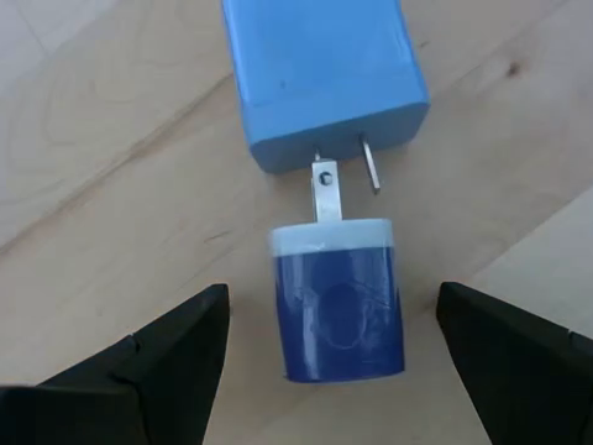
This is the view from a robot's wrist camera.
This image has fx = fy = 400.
Work out how far the white cap at (332, 236) is from the camera's viewpoint.
A: 18.4 cm
B: 8.7 cm
=> B
Work out how far pixel (211, 418) is from the camera's viewpoint.
A: 17.5 cm
B: 11.2 cm
=> B
Work out how far the light blue block at (324, 74) is from the camera's viewpoint.
A: 9.6 cm
B: 5.1 cm
=> A
